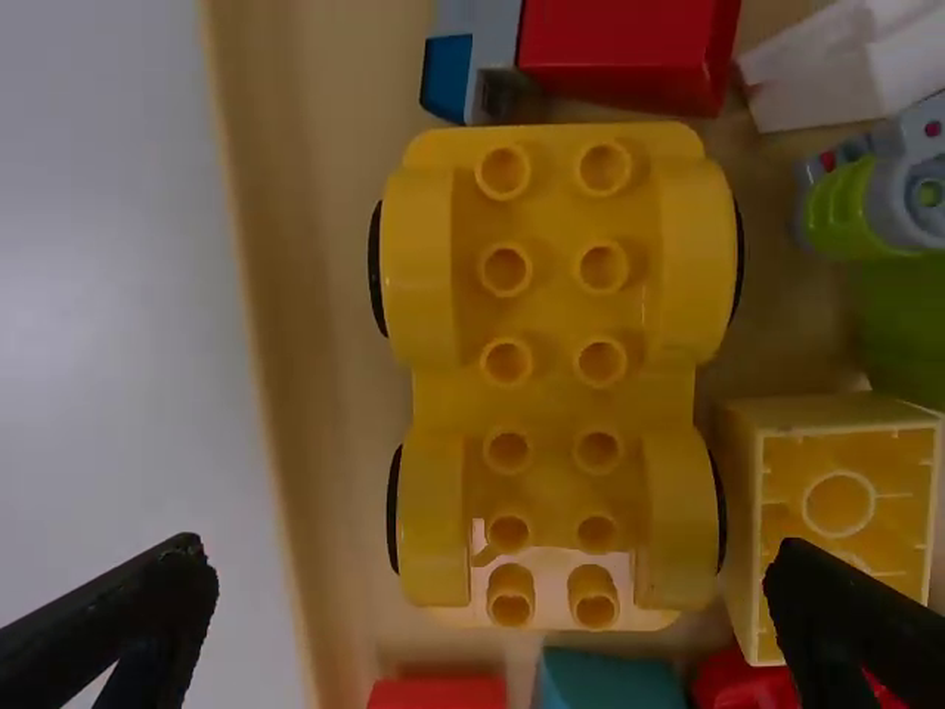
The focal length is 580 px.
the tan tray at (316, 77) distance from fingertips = 10.2 centimeters
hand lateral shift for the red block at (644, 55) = right by 2.4 centimeters
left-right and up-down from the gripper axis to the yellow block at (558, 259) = right by 1.1 centimeters, then up by 4.8 centimeters
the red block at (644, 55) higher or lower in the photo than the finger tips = higher
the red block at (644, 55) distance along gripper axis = 2.8 centimeters
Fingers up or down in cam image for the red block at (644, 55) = up
